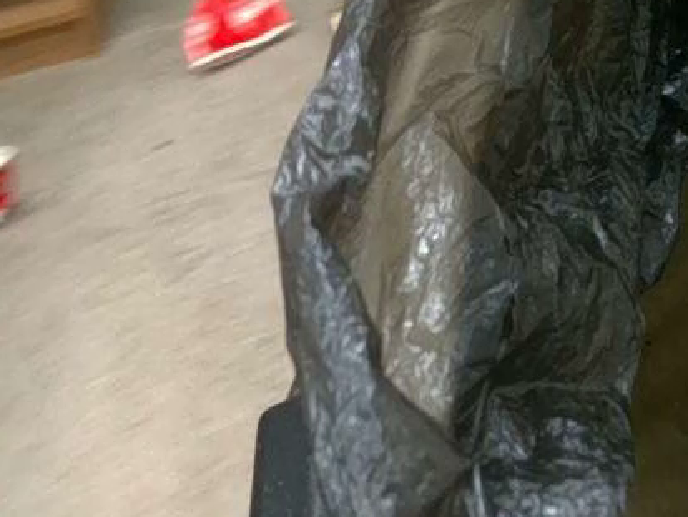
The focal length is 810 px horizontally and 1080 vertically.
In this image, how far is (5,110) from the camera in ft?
3.958

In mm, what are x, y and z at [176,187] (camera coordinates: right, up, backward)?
(-210, 66, -1012)

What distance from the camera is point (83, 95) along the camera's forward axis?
1.215m

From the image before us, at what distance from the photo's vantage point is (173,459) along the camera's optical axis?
706mm

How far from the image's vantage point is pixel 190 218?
0.962m

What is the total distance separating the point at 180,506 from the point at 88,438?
0.376 ft

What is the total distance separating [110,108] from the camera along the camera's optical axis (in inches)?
46.48

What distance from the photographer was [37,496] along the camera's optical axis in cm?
68.4

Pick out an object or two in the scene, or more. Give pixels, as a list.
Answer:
- pinched black bag [444,408]

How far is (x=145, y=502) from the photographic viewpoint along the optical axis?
26.68 inches

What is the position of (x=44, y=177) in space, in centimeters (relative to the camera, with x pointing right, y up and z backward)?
(-40.0, 8.1, -106.5)

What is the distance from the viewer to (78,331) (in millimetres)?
836
